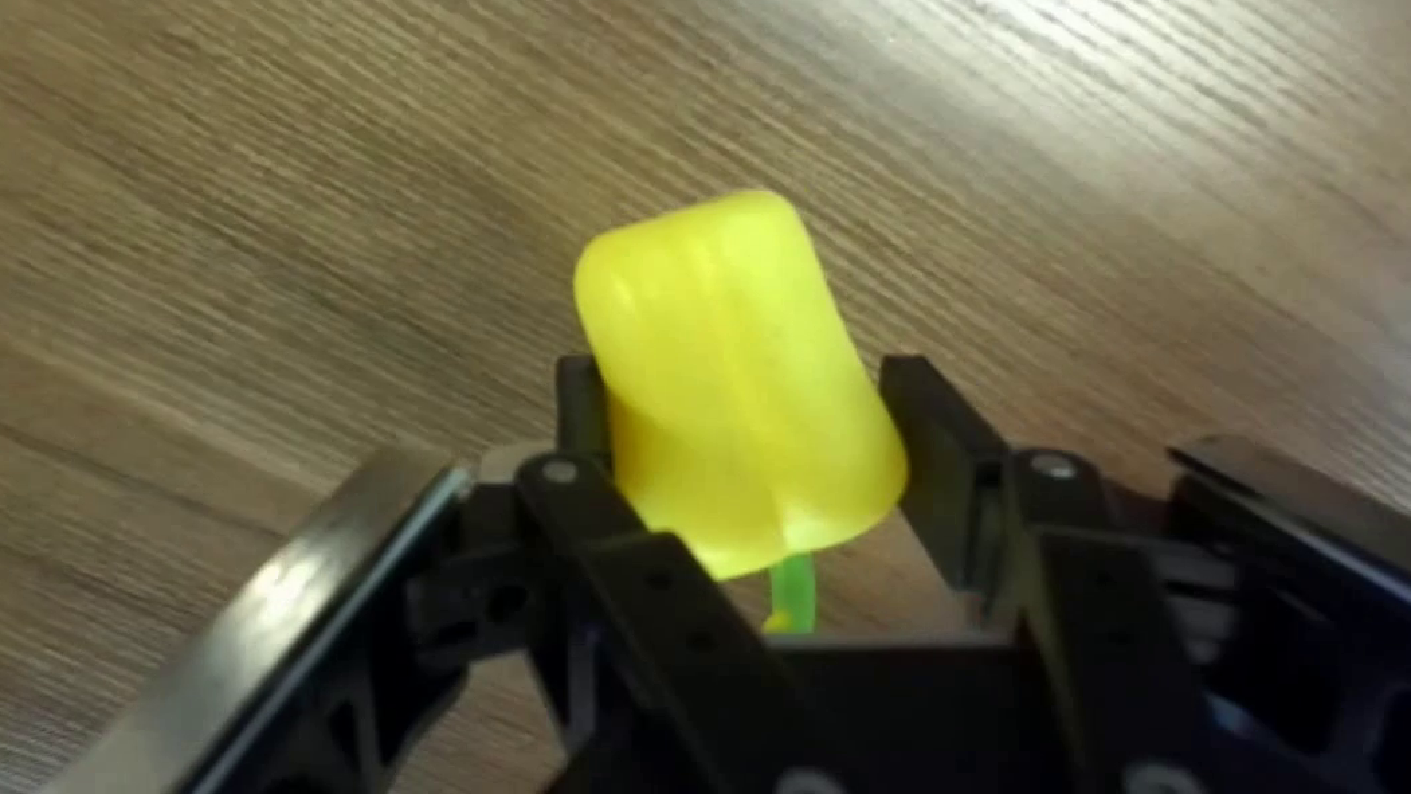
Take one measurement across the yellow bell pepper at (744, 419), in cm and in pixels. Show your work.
Real size ≈ 5.8 cm
Edges: (671, 211), (793, 556)
Apparent size = √((793 - 671)² + (556 - 211)²) = 366 px
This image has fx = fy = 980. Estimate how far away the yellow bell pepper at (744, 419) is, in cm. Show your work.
Depth = focal length × real size / apparent size = 980 × 5.8 / 366 = 15.5 cm
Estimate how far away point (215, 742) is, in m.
0.079
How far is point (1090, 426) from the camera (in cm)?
26.8
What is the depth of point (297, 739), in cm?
8.7
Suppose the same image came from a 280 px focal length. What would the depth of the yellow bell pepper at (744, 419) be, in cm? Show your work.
Depth = focal length × real size / apparent size = 280 × 5.8 / 366 = 4.4 cm
